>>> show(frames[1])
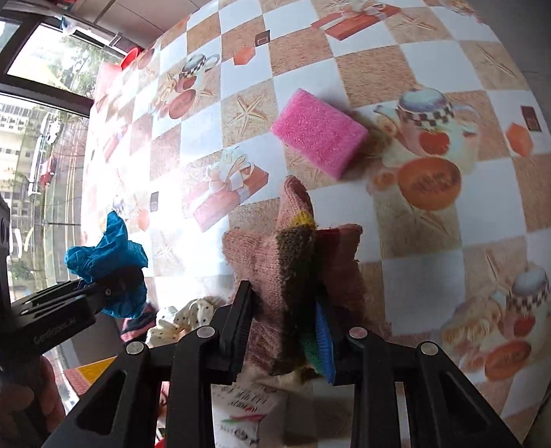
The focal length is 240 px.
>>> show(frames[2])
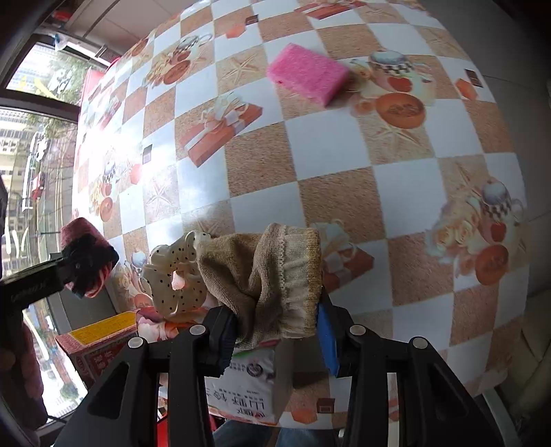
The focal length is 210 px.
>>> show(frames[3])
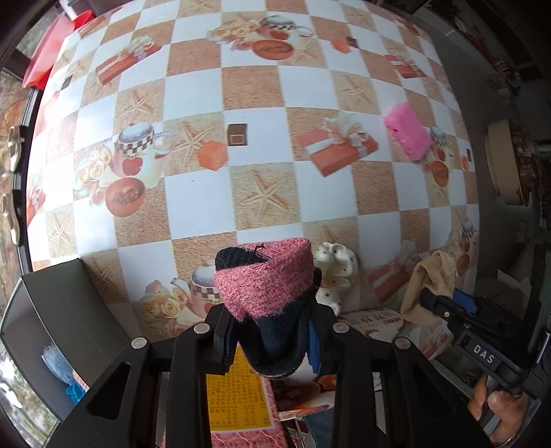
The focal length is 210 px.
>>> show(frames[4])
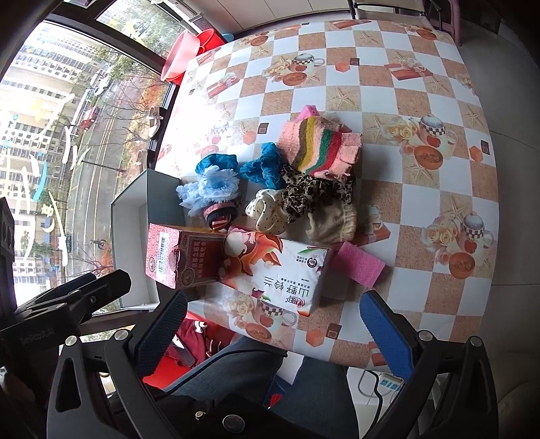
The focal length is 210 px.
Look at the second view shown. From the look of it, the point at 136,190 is 0.253 m from the camera.
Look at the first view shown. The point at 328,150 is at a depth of 0.165 m.
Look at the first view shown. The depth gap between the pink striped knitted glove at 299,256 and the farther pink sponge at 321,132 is 0.070 m.
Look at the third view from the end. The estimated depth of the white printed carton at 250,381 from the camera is 0.145 m.
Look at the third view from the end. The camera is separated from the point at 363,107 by 0.167 m.
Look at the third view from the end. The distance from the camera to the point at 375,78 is 0.158 m.
